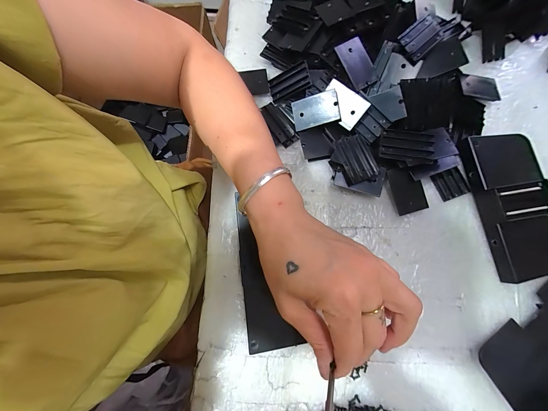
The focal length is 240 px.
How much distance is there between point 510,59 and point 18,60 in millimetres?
527

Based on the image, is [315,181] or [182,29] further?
[315,181]

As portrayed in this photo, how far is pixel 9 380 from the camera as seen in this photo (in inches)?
4.82

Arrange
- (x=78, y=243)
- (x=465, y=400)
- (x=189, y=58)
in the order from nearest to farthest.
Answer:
(x=78, y=243) → (x=189, y=58) → (x=465, y=400)

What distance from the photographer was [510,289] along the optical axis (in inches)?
10.33

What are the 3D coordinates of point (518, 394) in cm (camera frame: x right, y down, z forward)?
(24.2, 18.7, 23.5)

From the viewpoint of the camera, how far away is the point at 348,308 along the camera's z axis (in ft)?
0.441

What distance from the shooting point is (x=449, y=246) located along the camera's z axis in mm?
276

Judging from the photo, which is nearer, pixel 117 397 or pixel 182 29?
pixel 182 29

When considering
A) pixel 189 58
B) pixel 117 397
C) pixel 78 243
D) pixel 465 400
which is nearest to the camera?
pixel 78 243

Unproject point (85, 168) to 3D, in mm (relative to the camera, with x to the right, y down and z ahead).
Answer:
(-137, -27, 172)

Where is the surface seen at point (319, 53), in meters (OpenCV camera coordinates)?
(0.056, -0.185, 0.288)

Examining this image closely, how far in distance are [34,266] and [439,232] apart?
363 mm

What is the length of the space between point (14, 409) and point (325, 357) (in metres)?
0.174

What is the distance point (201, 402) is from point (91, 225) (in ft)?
0.689

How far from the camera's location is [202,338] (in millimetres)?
257

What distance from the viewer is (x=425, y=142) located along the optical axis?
260 mm

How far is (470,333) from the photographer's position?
25.4 centimetres

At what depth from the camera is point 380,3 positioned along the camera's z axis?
0.294m

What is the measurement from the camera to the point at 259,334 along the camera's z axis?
0.796ft

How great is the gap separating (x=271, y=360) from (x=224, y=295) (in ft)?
0.273

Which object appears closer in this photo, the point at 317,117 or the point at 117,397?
the point at 317,117

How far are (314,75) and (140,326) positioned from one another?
358 mm
